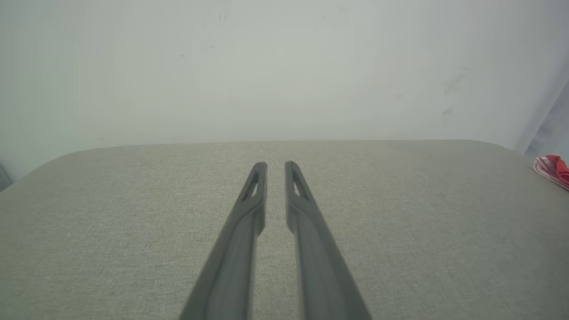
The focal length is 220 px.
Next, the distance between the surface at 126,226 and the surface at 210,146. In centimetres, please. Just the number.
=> 23.4
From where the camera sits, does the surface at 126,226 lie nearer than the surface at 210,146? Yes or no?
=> yes
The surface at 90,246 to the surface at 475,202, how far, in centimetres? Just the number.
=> 50.8
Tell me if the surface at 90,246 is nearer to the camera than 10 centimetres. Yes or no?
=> no
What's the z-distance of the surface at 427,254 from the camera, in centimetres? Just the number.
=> 23.8
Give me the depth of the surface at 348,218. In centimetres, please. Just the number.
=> 27.8
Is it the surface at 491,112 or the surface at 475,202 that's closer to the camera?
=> surface at 475,202
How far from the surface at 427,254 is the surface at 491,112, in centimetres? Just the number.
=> 86.7
